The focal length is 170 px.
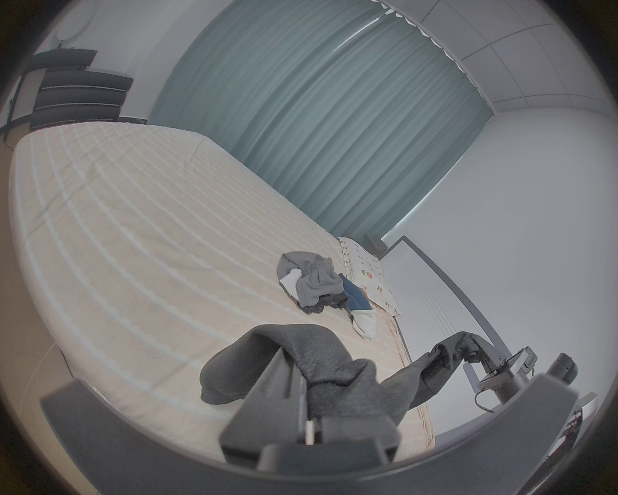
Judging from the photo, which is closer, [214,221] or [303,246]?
[214,221]

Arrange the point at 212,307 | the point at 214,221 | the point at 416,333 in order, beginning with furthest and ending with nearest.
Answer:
the point at 416,333 → the point at 214,221 → the point at 212,307

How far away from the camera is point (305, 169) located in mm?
1541

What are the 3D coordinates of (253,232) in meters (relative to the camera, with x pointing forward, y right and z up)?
(0.667, -0.221, 0.059)

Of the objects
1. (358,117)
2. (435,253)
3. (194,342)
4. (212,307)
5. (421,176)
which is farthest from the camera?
(421,176)

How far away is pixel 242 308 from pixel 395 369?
0.727 m

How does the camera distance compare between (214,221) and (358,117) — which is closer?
(214,221)

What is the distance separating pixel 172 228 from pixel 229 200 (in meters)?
0.362

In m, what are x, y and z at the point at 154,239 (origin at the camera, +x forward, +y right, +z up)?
(0.324, -0.380, 0.017)

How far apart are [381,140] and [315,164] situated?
26.84 inches

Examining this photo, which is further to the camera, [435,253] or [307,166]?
[307,166]

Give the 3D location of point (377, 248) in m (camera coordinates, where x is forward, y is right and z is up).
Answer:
(1.593, 0.701, -0.014)

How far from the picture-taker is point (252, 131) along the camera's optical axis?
140.7 centimetres

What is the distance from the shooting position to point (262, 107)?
130.0 cm

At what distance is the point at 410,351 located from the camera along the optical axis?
727 millimetres

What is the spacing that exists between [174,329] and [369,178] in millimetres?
1756

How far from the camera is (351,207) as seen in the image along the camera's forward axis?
1.671 meters

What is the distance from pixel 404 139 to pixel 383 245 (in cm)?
109.8

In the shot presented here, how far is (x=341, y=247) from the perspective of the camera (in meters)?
1.353

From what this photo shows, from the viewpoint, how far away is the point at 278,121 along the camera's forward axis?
1.356 m

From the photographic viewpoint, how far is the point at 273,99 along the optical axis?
126.1 cm

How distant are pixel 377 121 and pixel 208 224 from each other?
1.672 meters

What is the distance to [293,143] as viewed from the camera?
1.443 metres
